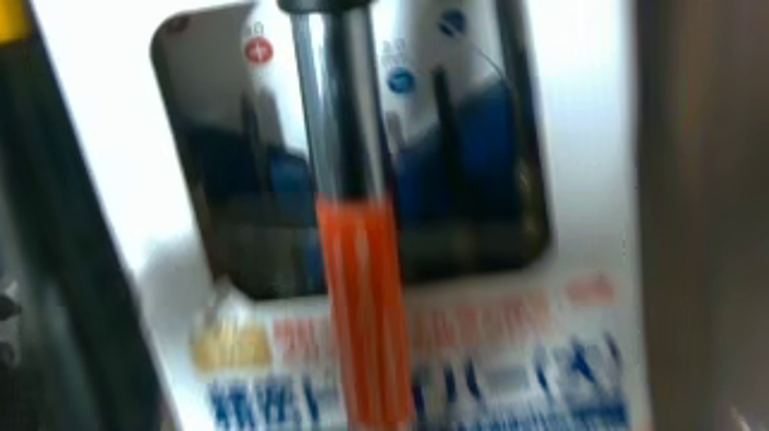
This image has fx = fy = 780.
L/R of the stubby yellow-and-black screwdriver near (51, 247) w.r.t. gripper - left
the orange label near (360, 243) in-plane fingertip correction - 0 centimetres to the left and 2 centimetres up
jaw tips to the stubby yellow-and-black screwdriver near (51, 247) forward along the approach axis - 3 centimetres
